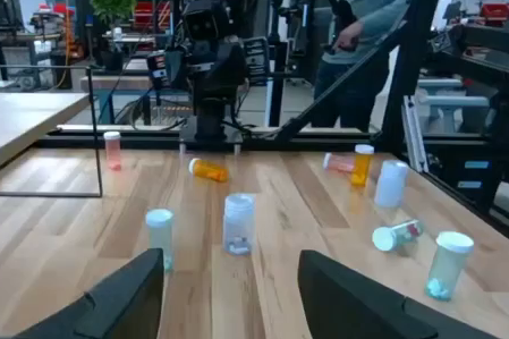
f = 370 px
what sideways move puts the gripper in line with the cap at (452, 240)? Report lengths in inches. Close to 8.4 in right.
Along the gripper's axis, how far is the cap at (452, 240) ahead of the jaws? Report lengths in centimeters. Looks like 20.1 cm.
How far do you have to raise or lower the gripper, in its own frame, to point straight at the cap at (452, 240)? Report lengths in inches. Move 3.5 in down.
